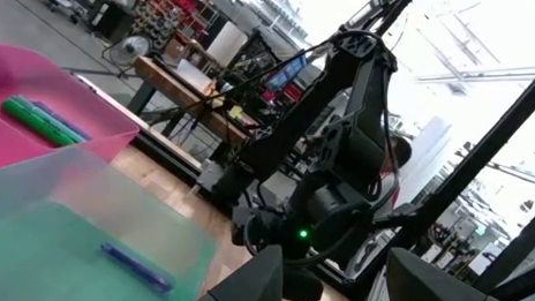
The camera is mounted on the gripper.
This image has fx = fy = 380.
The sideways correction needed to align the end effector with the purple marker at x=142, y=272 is 0.193 m left.
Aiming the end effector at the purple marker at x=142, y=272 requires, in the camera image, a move down.
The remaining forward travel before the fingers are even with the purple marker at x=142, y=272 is 0.260 m.
